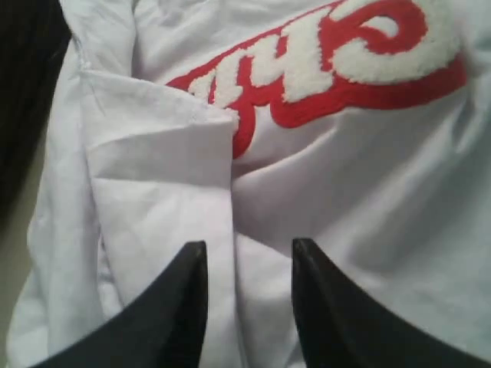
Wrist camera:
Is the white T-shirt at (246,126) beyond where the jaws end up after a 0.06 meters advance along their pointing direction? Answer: Yes
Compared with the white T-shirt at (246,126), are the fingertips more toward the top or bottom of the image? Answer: Bottom
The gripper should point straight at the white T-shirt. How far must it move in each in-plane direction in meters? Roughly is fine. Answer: left 0.00; up 0.03
